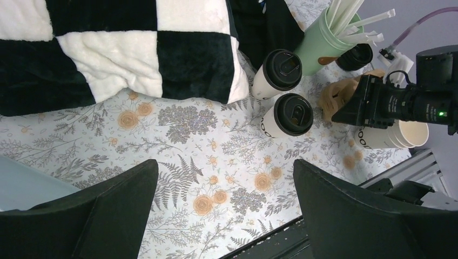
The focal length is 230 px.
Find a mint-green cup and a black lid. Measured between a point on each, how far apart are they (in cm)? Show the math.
Mint-green cup: at (322, 48), depth: about 53.3 cm
Black lid: at (282, 67), depth: about 47.4 cm
Offset across the image: about 12.3 cm
Depth offset = 53.3 - 47.4 = 5.9 cm
Distance = sqrt(offset across the image^2 + depth offset^2) = sqrt(12.3^2 + 5.9^2) = 13.6 cm
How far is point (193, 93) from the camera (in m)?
0.492
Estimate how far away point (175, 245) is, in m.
0.462
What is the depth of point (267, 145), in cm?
56.7
